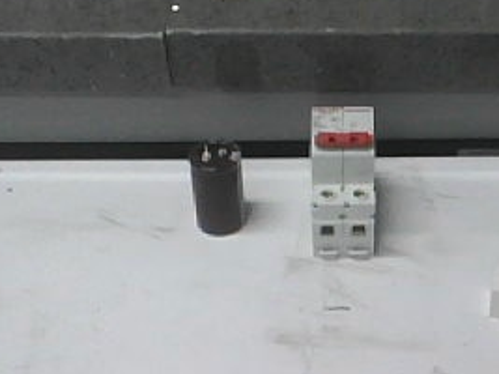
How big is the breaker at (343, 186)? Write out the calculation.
True size ≈ 8.3 cm
Edges: (343, 107), (343, 255)
Apparent size = 255 − 107 = 148 px
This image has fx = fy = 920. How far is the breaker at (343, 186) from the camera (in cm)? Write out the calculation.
Depth = focal length × true size ÷ apparent size = 920 × 8.3 ÷ 148 = 51.6 cm
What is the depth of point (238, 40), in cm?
53.5
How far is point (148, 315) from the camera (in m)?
0.498
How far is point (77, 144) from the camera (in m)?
0.607
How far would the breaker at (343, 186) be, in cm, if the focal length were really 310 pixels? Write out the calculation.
Depth = focal length × true size ÷ apparent size = 310 × 8.3 ÷ 148 = 17.4 cm
